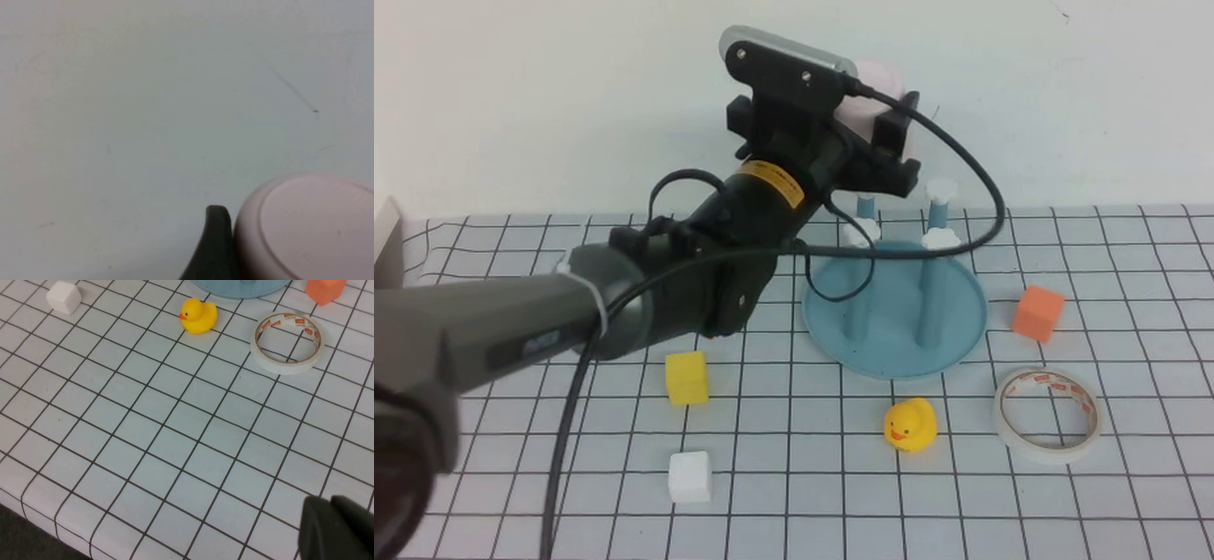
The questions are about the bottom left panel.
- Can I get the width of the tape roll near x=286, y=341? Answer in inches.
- The width across the tape roll near x=286, y=341 works out to 3.7 inches.
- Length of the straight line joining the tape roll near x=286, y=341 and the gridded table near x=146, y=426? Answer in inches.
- A string stretched from the tape roll near x=286, y=341 to the gridded table near x=146, y=426 would measure 8.7 inches.
